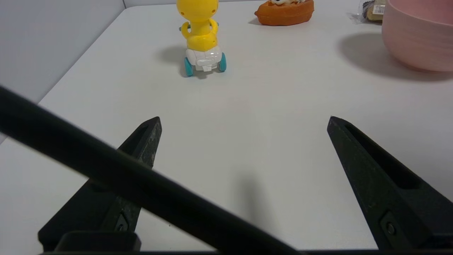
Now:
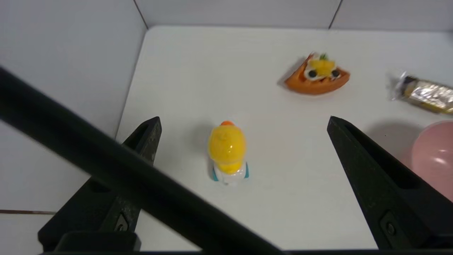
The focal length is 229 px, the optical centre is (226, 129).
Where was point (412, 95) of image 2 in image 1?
[372, 13]
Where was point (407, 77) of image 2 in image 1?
[365, 2]
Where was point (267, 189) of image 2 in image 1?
[250, 78]
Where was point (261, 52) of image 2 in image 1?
[232, 10]
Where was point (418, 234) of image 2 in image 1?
on the gripper
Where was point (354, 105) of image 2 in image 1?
[325, 27]
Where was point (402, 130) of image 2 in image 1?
[376, 36]
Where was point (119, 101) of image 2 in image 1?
[87, 35]
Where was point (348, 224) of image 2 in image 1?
[350, 93]
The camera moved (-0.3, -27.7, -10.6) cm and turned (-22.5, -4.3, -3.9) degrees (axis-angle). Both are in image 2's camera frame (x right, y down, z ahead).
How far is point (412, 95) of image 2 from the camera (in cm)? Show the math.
Match in image 1: (372, 13)
Lens distortion: small
With the camera's turn undone = (372, 13) rotated by (22.5, 4.3, 3.9) degrees = (474, -135)
Disparity in y = -135 - 95 = -230 px
Pixels from centre = -135 - 129 = -264 px
Depth = (focal length · move down - pixels from centre · move ahead) / disparity = (229 · (-27.7) - (-264) · (-10.6)) / (-230) = (-6343.3 - 2798.4) / (-230) = -9141.7 / (-230) = 39.7 cm
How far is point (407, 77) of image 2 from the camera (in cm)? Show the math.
Match in image 1: (365, 2)
Lens distortion: small
With the camera's turn undone = (365, 2) rotated by (22.5, 4.3, 3.9) degrees = (471, -158)
Disparity in y = -158 - 77 = -235 px
Pixels from centre = -158 - 129 = -287 px
Depth = (focal length · move down - pixels from centre · move ahead) / disparity = (229 · (-27.7) - (-287) · (-10.6)) / (-235) = (-6343.3 - 3042.2) / (-235) = -9385.5 / (-235) = 39.9 cm
